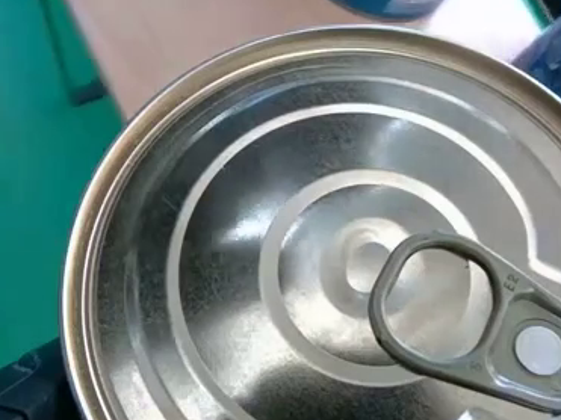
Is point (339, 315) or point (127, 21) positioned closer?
point (339, 315)

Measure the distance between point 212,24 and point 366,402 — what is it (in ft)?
0.544

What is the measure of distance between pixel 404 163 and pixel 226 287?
0.037 meters

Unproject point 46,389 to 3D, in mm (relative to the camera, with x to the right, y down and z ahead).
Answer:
(-30, 23, 64)

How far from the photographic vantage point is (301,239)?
83 mm

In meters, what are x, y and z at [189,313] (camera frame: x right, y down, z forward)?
(-0.014, 0.016, 0.078)

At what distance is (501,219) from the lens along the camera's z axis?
0.271 ft

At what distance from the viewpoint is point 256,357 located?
7.6cm

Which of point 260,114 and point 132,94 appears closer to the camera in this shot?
point 260,114

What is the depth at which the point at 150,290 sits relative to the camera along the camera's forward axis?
0.077 m

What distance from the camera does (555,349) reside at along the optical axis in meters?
0.070

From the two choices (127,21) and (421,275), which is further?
(127,21)

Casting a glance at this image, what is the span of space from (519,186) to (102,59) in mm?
152

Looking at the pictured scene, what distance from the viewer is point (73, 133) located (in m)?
0.331

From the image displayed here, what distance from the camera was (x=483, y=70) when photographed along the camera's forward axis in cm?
8.5

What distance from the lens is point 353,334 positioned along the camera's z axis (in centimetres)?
7.8

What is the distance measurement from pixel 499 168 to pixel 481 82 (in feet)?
0.050

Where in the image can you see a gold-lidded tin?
(371, 278)
